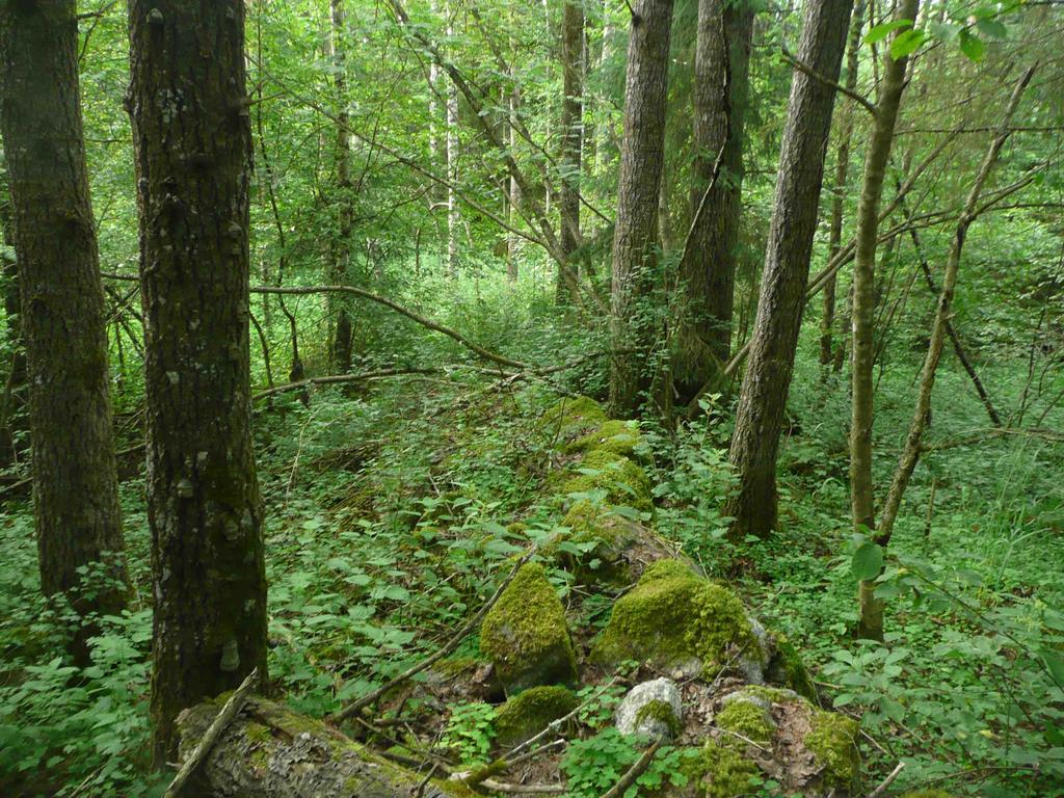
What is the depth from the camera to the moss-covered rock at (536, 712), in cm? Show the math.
Opposite edges: (495, 741), (575, 692)
Real span across the line of sight: about 42.2 cm
Span in pixels = sqrt((575 - 495)^2 + (741 - 692)^2) = 94 px
Focal length: about 620 px
Depth = focal length * real span / span in pixels = 620 * 42.2 / 94 = 278.3 cm
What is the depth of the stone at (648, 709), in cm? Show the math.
Opposite edges: (616, 709), (682, 709)
Real span across the line of sight: about 27.5 cm
Span in pixels = 682 - 616 = 66 px
Depth = focal length * real span / span in pixels = 620 * 27.5 / 66 = 258.3 cm
